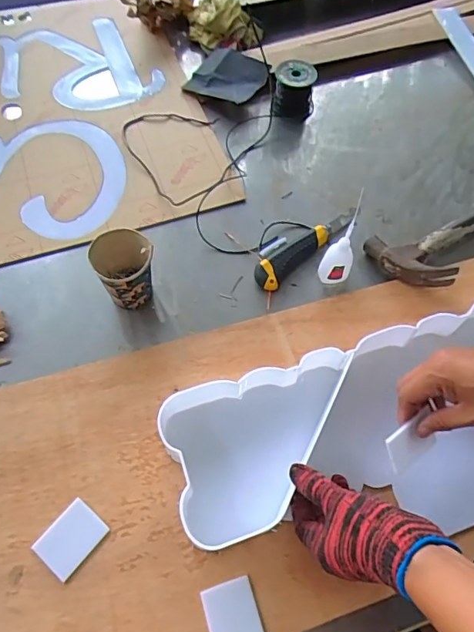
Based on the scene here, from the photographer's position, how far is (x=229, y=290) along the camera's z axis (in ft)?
2.13

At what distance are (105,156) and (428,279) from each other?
0.54 metres

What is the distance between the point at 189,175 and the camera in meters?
0.74

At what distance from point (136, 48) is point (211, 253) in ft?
1.64

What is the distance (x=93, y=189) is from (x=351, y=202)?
0.41m

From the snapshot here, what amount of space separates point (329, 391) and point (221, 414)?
0.442 feet

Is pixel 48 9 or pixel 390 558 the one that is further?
pixel 48 9

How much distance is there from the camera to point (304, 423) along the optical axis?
561 mm

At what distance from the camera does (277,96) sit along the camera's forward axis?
2.644 ft

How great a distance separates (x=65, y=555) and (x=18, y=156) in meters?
0.60

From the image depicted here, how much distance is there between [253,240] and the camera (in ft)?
2.26

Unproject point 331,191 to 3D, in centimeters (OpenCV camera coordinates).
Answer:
(15.1, -20.0, 74.8)

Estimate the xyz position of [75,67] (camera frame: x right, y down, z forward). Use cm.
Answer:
(-30.1, -46.5, 86.1)

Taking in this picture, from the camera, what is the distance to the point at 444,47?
940 millimetres

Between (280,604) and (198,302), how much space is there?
1.191ft

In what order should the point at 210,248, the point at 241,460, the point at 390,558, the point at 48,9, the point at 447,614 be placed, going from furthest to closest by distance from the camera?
the point at 48,9 → the point at 210,248 → the point at 241,460 → the point at 390,558 → the point at 447,614

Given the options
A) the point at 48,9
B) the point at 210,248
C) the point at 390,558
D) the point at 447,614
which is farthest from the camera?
the point at 48,9

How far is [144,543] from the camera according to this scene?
1.587 feet

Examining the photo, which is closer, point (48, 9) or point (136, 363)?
point (136, 363)

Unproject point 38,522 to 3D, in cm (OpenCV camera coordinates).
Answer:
(-20.8, 21.7, 49.0)

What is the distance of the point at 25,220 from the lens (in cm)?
69.2

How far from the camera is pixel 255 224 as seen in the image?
70.6 cm

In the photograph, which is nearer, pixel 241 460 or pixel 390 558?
pixel 390 558
